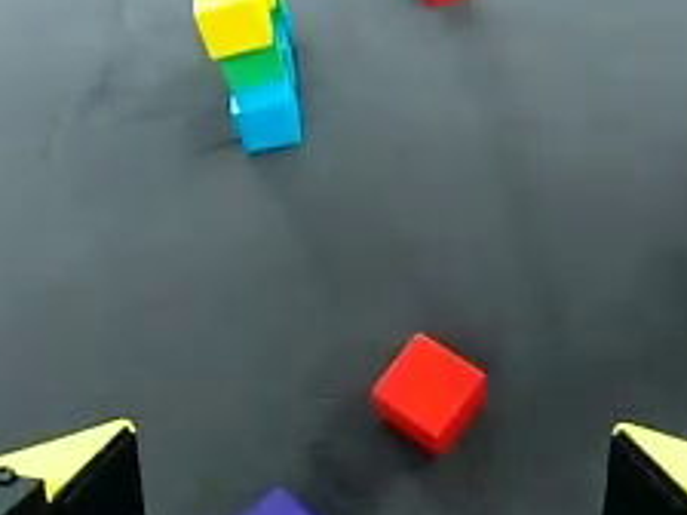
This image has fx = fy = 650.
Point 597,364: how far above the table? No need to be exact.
About 0 cm.
